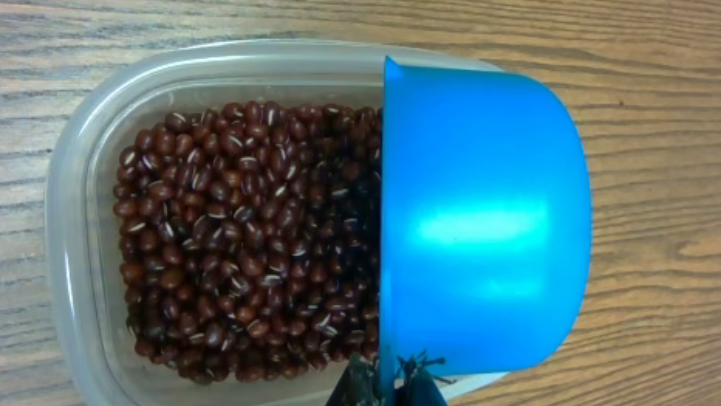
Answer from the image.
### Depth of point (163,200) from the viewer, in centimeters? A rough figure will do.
I'd estimate 16 cm.

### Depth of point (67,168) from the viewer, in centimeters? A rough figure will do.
I'd estimate 13 cm.

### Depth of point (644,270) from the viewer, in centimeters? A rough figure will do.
I'd estimate 30 cm.

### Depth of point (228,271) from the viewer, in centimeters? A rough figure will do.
I'd estimate 16 cm.

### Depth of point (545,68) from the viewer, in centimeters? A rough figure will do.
I'd estimate 26 cm.

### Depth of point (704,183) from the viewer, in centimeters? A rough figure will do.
I'd estimate 31 cm.

